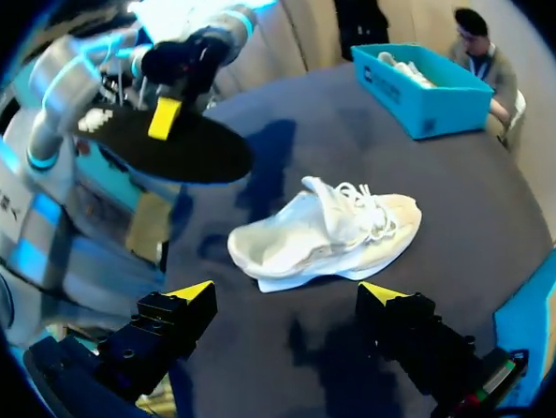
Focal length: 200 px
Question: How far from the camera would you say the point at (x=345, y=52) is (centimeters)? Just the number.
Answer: 129.0

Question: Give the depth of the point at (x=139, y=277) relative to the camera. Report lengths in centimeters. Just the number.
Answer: 55.9

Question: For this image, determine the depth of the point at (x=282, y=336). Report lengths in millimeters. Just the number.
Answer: 262

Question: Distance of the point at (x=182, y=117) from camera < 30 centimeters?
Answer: yes

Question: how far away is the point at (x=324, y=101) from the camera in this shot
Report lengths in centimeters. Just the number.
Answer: 54.0

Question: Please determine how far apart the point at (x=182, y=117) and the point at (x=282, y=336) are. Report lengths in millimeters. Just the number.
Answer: 327

